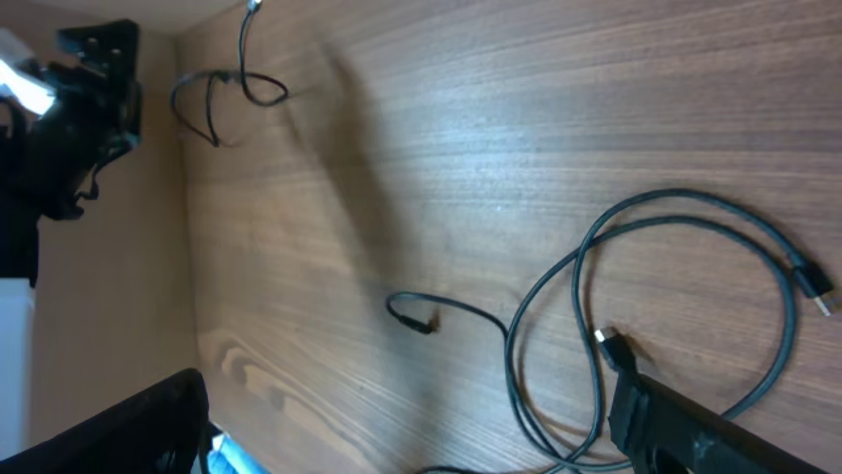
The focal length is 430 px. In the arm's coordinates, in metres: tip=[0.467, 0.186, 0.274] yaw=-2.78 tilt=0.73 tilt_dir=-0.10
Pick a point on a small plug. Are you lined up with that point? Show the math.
Small plug: pixel (813, 282)
Where the gripper would land if lowered vertically: (658, 247)
Offset right in the picture ≈ 0.086 m
Offset up in the picture ≈ -0.011 m
Picture right, in the arm's axes = (cos(yaw), sin(yaw)) = (cos(-2.78), sin(-2.78)) = (-0.935, -0.354)
Picture up, in the arm's axes = (-sin(yaw), cos(yaw)) = (0.354, -0.935)
Move = offset right × picture right + offset up × picture up = 0.086 × (-0.935, -0.354) + (-0.011) × (0.354, -0.935) = (-0.084, -0.020) m
Target = tip + move = (0.467, 0.186) + (-0.084, -0.020) = (0.383, 0.166) m
Length of the move = √((-0.084)² + (-0.020)²) = 0.086 m
Lined up (within 0.02 m)? 0.086 ≥ 0.02, so no
